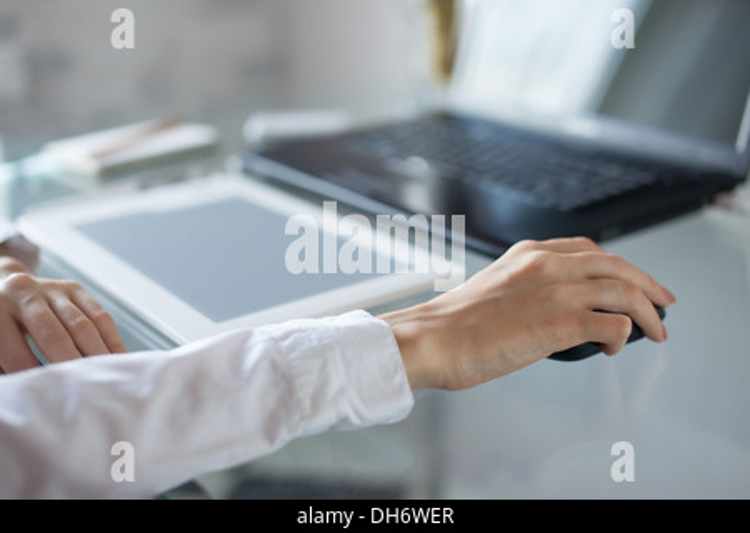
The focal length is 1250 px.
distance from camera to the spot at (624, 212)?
about 88.0 centimetres

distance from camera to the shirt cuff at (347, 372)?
about 66.8 centimetres

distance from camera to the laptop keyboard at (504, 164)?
about 99.5 centimetres

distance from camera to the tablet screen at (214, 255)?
about 83.3 centimetres

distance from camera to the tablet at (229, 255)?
about 83.3 centimetres

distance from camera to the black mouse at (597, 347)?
about 72.6 centimetres

